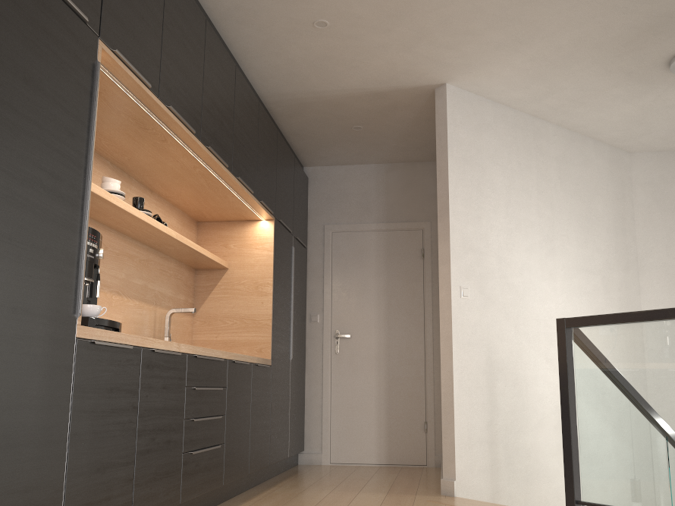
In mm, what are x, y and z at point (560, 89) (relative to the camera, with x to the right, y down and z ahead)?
(1549, -1134, 4692)

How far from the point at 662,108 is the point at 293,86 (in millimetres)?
2734

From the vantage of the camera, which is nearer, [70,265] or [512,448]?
[70,265]

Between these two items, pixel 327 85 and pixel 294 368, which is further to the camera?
pixel 294 368

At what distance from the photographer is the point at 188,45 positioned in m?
3.36

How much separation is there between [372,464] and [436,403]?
0.76m

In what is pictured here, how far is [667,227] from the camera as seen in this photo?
18.8 ft

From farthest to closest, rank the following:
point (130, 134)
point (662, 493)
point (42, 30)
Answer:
point (130, 134), point (662, 493), point (42, 30)

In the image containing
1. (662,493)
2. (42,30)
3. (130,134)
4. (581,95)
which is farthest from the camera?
(581,95)

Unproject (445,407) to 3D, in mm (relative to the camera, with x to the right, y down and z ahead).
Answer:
(684, 974, 4231)

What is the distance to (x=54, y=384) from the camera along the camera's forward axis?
213cm

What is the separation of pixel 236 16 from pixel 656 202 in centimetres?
396

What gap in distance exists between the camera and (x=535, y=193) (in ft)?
16.4

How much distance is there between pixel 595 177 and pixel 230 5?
3.34m

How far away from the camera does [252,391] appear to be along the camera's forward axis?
430 cm

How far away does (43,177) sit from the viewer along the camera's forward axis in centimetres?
210

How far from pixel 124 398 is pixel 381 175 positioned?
13.2 feet

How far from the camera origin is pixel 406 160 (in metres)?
6.14

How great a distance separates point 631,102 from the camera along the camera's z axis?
4.87 metres

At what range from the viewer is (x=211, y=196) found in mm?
4413

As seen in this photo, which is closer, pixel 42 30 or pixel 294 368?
pixel 42 30

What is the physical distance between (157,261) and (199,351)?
1.14 metres

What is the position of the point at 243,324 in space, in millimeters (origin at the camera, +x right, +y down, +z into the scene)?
(-678, 517, 4867)
